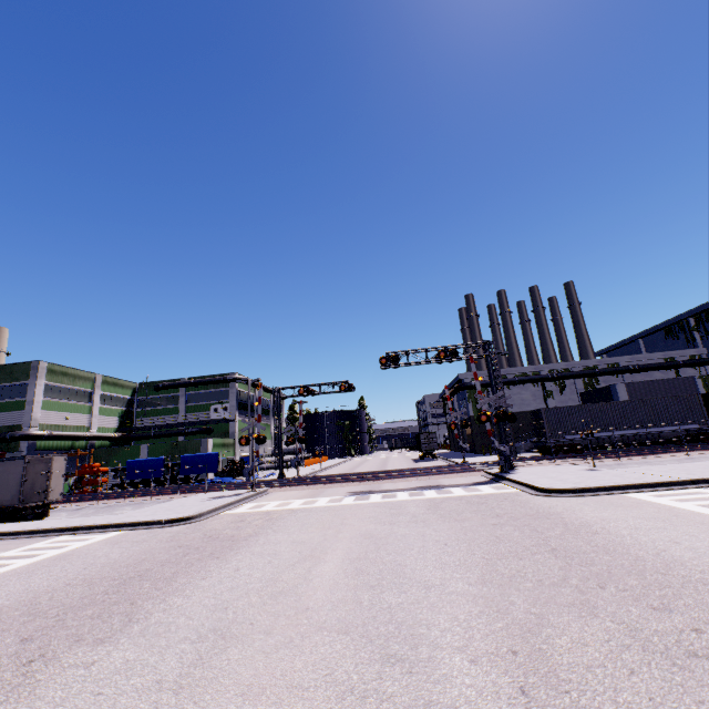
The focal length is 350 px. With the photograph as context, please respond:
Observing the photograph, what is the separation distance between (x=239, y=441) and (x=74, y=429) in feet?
108

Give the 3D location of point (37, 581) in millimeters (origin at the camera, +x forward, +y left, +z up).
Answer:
(9180, 8219, -5866)

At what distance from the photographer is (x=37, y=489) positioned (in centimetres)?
2106

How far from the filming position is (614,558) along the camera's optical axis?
718 centimetres

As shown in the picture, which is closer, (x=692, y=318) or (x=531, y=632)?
(x=531, y=632)

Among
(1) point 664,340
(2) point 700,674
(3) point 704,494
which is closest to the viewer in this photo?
(2) point 700,674

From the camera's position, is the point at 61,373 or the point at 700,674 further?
the point at 61,373

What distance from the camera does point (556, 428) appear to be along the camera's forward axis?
2922 cm

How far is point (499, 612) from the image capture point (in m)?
5.46

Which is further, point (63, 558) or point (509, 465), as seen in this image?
point (509, 465)

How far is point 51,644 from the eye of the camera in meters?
5.71

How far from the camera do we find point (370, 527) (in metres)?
11.8

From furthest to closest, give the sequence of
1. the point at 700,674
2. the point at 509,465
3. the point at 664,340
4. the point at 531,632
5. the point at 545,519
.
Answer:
1. the point at 664,340
2. the point at 509,465
3. the point at 545,519
4. the point at 531,632
5. the point at 700,674

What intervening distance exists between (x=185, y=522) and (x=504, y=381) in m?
41.0

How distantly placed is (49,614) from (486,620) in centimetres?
819

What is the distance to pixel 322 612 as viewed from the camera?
5984mm

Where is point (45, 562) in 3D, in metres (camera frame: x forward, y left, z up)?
(11.06, 9.63, -6.48)

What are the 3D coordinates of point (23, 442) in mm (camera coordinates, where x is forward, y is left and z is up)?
(38062, 35505, -9456)

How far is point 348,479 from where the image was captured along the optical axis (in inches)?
1090

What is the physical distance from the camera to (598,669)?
156 inches

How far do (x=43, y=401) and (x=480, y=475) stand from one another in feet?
154

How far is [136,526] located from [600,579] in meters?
17.2

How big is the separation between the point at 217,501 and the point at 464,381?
35936 mm
